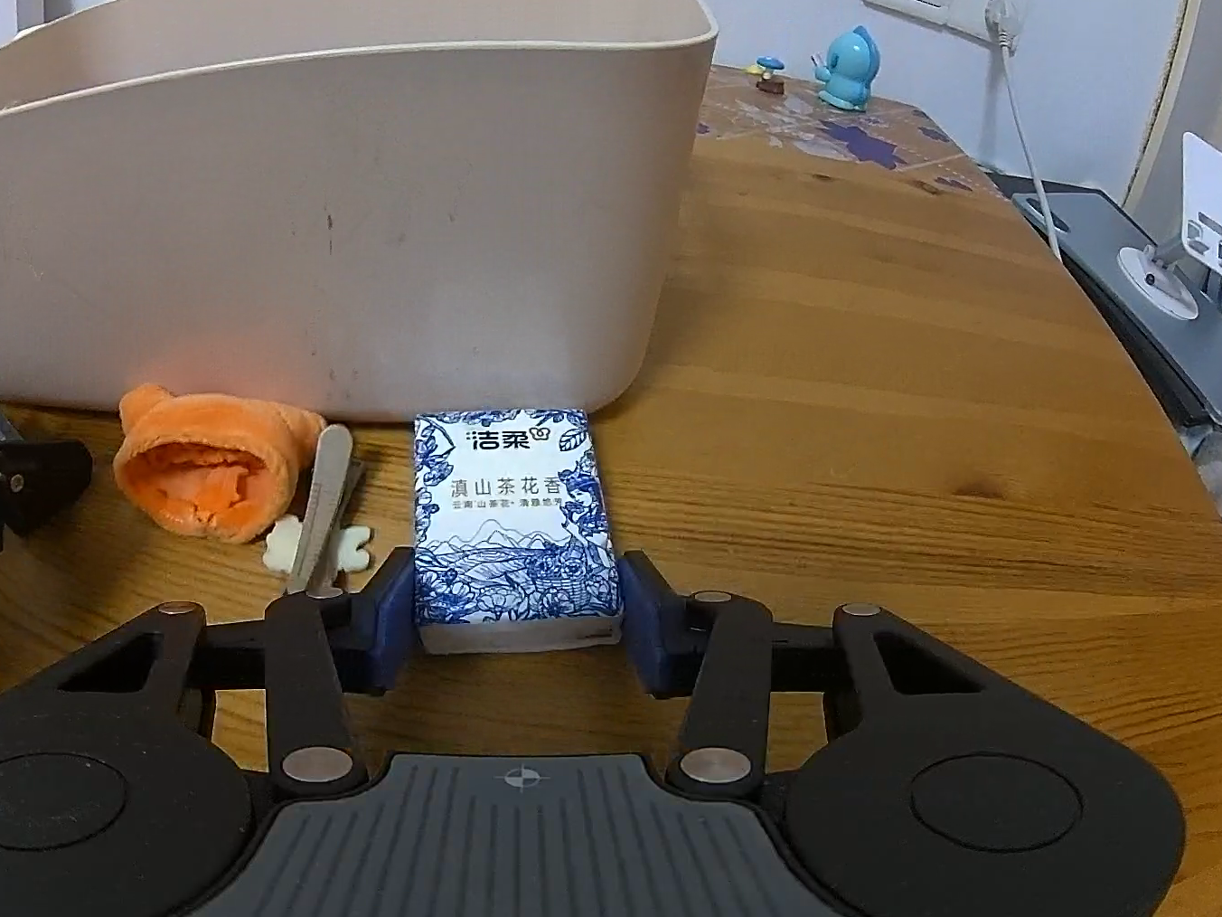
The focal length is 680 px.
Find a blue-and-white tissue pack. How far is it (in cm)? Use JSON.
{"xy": [512, 534], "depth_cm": 14.2}
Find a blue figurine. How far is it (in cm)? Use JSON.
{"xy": [853, 57], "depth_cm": 44.3}
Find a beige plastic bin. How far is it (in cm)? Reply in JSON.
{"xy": [381, 184], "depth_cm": 13.7}
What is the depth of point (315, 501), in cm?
17.5
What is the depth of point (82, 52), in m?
0.263
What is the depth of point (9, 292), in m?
0.157
